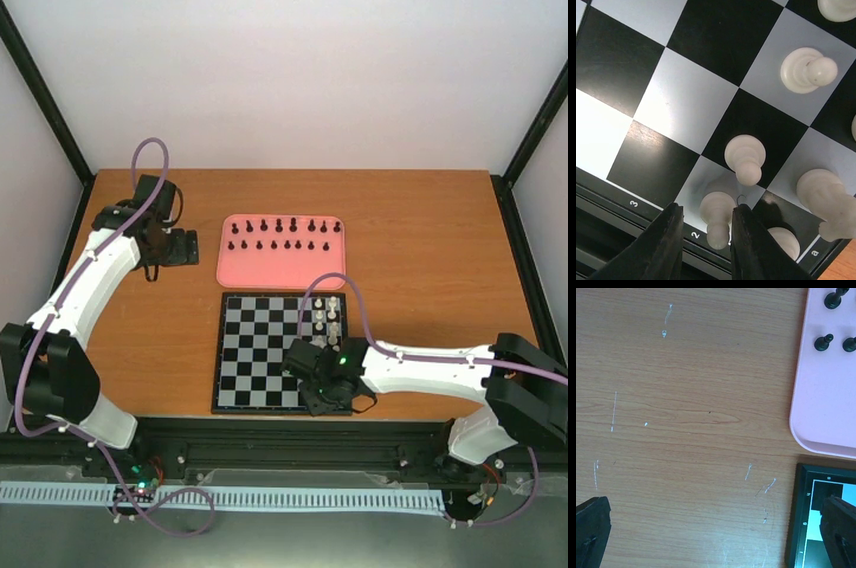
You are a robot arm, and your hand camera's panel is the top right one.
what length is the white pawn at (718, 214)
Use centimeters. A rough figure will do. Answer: 2
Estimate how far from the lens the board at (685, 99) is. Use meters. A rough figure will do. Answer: 0.09
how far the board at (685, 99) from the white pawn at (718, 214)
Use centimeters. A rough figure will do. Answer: 5
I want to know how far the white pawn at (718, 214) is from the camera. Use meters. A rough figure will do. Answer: 0.09
